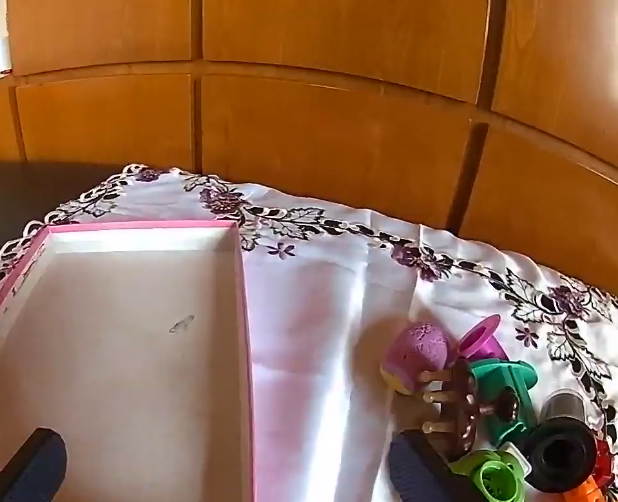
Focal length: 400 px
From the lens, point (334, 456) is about 8 inches away.
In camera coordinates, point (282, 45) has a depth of 18 inches.
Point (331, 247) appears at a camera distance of 16 inches.
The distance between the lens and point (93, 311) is 11 inches.
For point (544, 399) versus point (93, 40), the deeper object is point (93, 40).
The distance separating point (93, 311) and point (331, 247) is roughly 9 inches.
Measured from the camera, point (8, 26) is 19 inches away.
